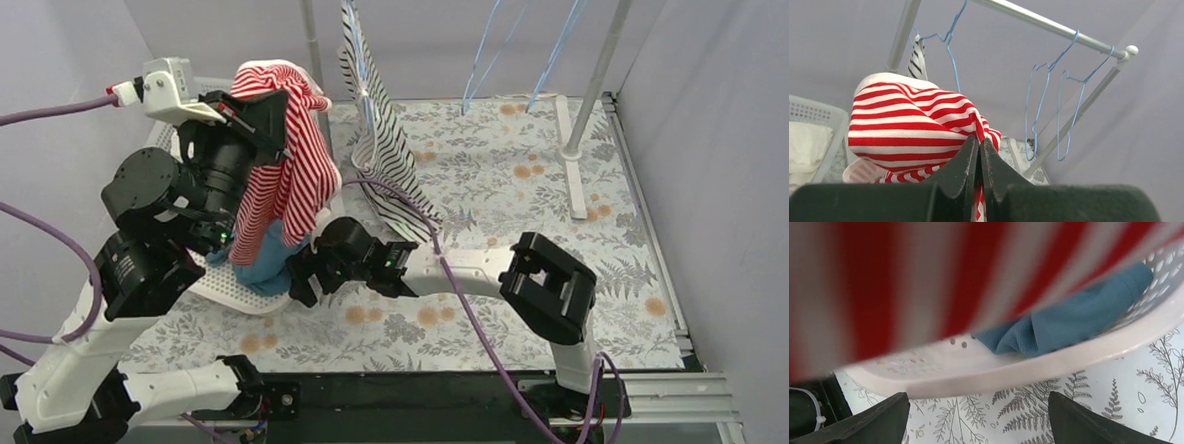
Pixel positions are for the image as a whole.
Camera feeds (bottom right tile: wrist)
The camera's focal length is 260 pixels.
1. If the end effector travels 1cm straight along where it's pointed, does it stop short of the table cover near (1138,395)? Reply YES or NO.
YES
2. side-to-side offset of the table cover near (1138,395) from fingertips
Right: 11.8cm
